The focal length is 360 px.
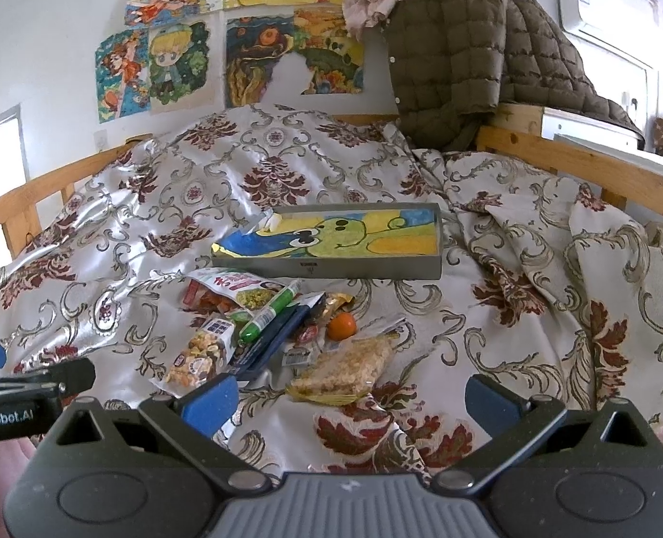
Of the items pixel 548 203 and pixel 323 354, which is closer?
pixel 323 354

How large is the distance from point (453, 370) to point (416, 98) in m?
0.923

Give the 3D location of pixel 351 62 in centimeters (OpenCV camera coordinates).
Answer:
(6.6, -80.5, 121.3)

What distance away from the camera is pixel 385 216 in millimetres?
698

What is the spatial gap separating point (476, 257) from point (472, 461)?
49.7 cm

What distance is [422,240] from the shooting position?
596mm

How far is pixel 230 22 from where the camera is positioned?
108.3 cm

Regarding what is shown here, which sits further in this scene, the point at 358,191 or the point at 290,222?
the point at 358,191

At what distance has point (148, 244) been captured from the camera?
2.108 ft

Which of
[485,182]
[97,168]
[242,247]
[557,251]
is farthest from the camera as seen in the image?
[97,168]

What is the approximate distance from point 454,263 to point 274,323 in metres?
0.289

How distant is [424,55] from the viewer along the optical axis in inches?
34.53

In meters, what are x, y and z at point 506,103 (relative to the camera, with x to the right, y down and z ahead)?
(0.431, -0.427, 0.747)

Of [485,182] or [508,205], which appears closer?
[508,205]

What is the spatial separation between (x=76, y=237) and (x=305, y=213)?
19.54 inches

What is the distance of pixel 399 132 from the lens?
3.435 ft

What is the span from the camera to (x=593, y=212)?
1.312 feet

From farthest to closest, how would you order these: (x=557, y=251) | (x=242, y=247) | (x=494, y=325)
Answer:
(x=242, y=247), (x=557, y=251), (x=494, y=325)

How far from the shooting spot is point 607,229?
0.359 metres

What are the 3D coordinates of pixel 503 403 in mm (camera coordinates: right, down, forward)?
(50, 39, 90)

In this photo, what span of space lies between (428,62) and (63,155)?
1.495 m

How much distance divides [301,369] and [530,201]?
0.467 m

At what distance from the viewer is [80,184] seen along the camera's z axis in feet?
2.640
